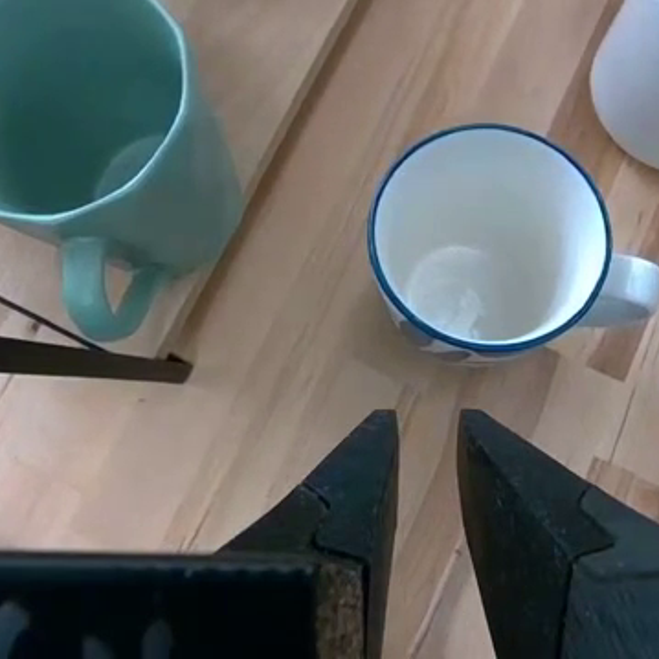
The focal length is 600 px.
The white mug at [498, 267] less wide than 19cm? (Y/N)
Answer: Y
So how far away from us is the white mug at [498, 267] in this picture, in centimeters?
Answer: 31.2cm
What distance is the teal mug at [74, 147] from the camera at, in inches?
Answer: 9.8in
